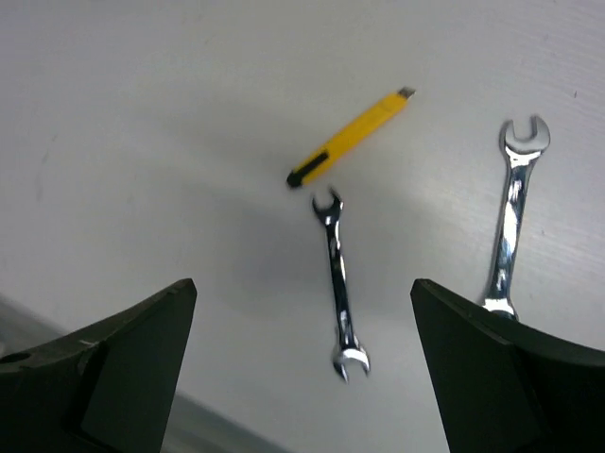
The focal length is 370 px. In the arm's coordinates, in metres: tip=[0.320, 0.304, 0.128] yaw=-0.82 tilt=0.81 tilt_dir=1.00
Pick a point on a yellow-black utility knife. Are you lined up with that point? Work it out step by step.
Yellow-black utility knife: pixel (385, 109)
Where the gripper would land if it went straight down: (348, 247)
Gap right in the image ≈ 0.027 m
Gap up in the image ≈ 0.101 m
Image right, in the arm's axes = (cos(yaw), sin(yaw)) = (cos(-0.82), sin(-0.82)) = (0.682, -0.731)
Image up, in the arm's axes = (-sin(yaw), cos(yaw)) = (0.731, 0.682)
Move = gap right × image right + gap up × image up = 0.027 × (0.682, -0.731) + 0.101 × (0.731, 0.682) = (0.092, 0.049) m
Goal = tip + move = (0.320, 0.304) + (0.092, 0.049) = (0.412, 0.353) m
Length of the move = √(0.092² + 0.049²) = 0.104 m
Lined up (within 0.02 m)? 0.104 ≥ 0.02, so no
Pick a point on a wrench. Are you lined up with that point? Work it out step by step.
Wrench: pixel (347, 351)
Where the gripper would land if it went straight down: (348, 247)
Gap right in the image ≈ -0.001 m
Gap up in the image ≈ -0.083 m
Image right, in the arm's axes = (cos(yaw), sin(yaw)) = (cos(-0.82), sin(-0.82)) = (0.682, -0.731)
Image up, in the arm's axes = (-sin(yaw), cos(yaw)) = (0.731, 0.682)
Move = gap right × image right + gap up × image up = -0.001 × (0.682, -0.731) + (-0.083) × (0.731, 0.682) = (-0.061, -0.056) m
Goal = tip + move = (0.320, 0.304) + (-0.061, -0.056) = (0.259, 0.248) m
Length of the move = √((-0.061)² + (-0.056)²) = 0.083 m
Lined up (within 0.02 m)? 0.083 ≥ 0.02, so no
